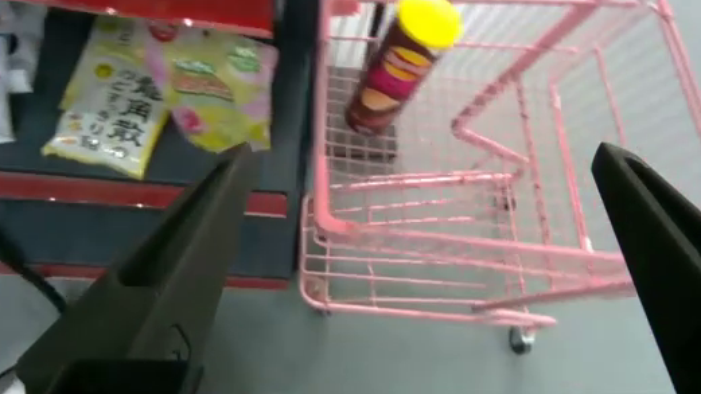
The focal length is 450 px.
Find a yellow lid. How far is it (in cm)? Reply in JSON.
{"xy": [429, 18], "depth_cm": 44.6}
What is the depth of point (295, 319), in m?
1.07
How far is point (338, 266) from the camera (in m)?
1.09
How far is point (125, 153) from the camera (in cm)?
61.4
